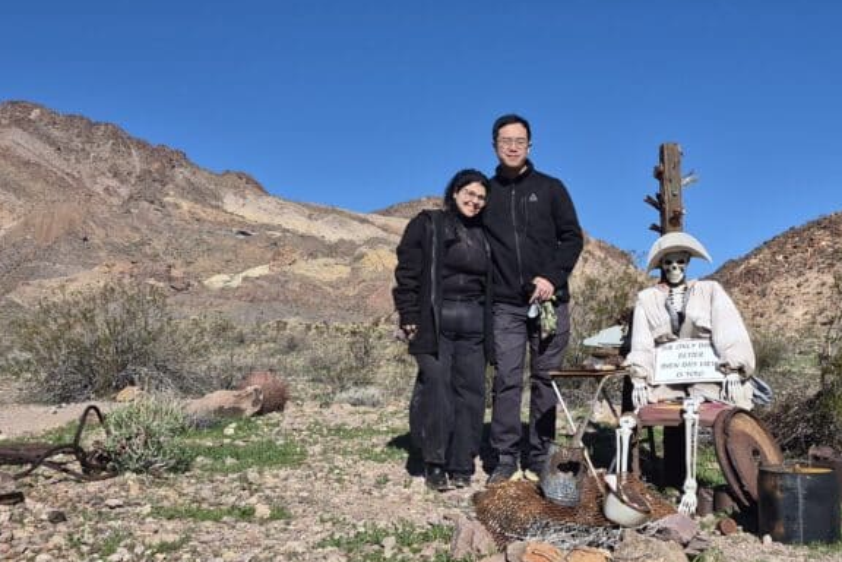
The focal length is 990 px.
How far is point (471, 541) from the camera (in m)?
3.290
